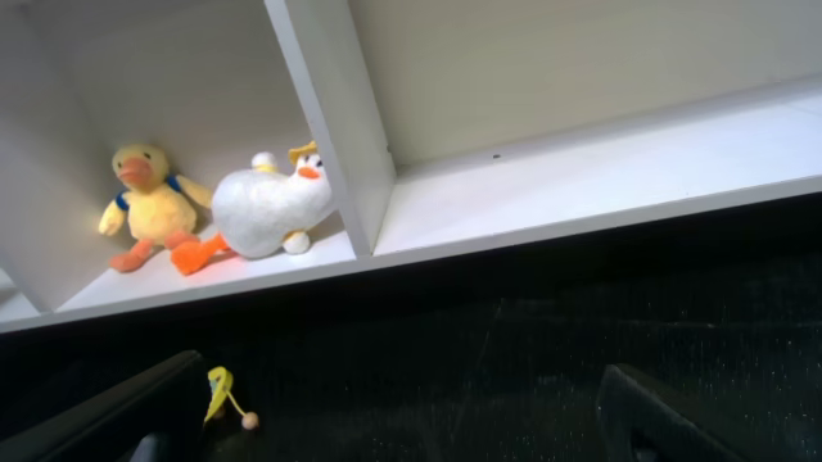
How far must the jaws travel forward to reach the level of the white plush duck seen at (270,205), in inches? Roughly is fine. 9 inches
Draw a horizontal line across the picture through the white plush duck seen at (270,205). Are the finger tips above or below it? below
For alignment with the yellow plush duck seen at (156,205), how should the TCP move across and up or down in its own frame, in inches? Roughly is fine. left 10 inches; down 4 inches
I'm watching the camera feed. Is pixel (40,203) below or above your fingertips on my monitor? above
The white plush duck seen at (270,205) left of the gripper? yes
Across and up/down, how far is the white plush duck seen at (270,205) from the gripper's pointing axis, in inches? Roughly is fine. left 5 inches; down 3 inches
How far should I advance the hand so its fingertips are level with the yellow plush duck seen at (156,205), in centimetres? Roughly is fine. 32 centimetres
